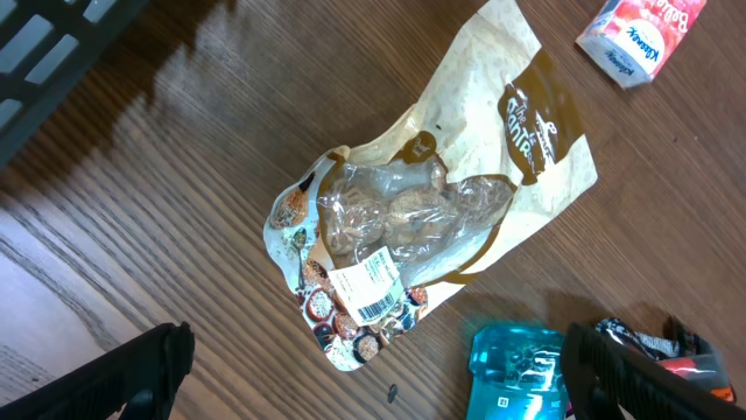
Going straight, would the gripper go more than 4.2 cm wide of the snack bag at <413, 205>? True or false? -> False
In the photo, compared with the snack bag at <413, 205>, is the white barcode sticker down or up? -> Down
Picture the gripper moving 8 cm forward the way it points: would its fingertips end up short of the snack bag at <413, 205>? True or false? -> True
